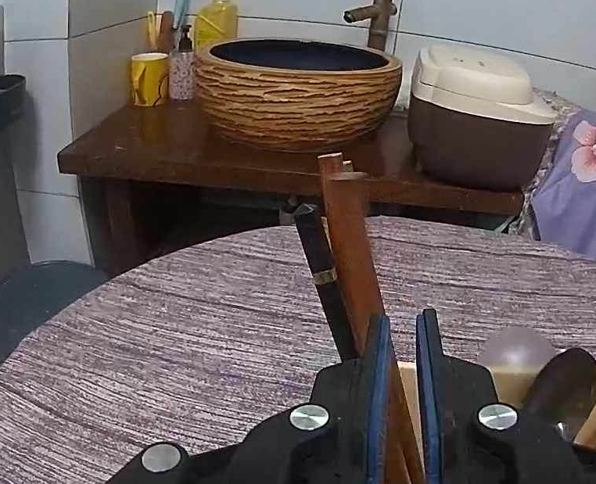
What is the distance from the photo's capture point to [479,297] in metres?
0.464

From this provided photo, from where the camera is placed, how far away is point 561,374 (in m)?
0.148

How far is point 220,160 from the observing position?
0.750m

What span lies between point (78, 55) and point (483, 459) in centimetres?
89.9

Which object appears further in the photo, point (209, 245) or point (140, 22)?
point (140, 22)

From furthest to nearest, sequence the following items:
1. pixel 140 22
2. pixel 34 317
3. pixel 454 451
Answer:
1. pixel 140 22
2. pixel 34 317
3. pixel 454 451

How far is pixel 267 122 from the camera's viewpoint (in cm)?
74.1

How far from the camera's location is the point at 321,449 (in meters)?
0.079

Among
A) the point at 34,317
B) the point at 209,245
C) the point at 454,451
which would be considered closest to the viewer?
the point at 454,451

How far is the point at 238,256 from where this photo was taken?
1.689 feet

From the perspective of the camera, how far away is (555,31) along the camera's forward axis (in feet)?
3.184

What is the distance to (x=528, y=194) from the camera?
0.719 meters

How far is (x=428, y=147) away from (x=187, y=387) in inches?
20.39

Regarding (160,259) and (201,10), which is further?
(201,10)

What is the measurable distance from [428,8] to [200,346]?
0.941 metres

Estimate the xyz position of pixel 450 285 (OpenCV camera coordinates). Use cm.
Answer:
(15.8, 4.7, 48.3)

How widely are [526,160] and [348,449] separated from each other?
709mm

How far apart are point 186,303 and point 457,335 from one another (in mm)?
254

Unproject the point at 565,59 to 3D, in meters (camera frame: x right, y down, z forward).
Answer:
(0.658, -0.460, 1.003)

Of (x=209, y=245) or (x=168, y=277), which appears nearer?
(x=168, y=277)

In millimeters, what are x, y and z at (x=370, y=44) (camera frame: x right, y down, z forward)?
(146, -430, 976)

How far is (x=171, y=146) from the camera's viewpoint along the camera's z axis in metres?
0.797
